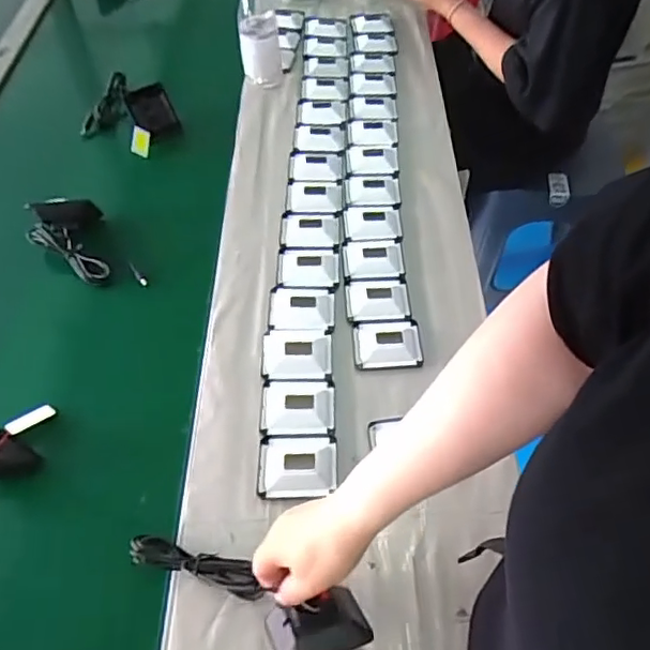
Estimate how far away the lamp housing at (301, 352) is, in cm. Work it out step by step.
Opposite edges: (262, 356), (331, 356)
True size: about 8.1 cm
Size in the image = 331 - 262 = 69 px
Focal length: about 620 px
Distance = focal length * true size / size in the image = 620 * 8.1 / 69 = 72.8 cm
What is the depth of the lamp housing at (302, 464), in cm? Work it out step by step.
Opposite edges: (259, 468), (336, 468)
True size: about 7.9 cm
Size in the image = 336 - 259 = 77 px
Distance = focal length * true size / size in the image = 620 * 7.9 / 77 = 63.6 cm
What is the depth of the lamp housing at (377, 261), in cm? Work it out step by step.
Opposite edges: (342, 262), (403, 258)
True size: about 7.9 cm
Size in the image = sqrt((403 - 342)^2 + (262 - 258)^2) = 61 px
Distance = focal length * true size / size in the image = 620 * 7.9 / 61 = 80.3 cm
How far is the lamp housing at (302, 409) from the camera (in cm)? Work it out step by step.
Opposite edges: (261, 409), (334, 409)
True size: about 8.0 cm
Size in the image = 334 - 261 = 73 px
Distance = focal length * true size / size in the image = 620 * 8.0 / 73 = 67.9 cm
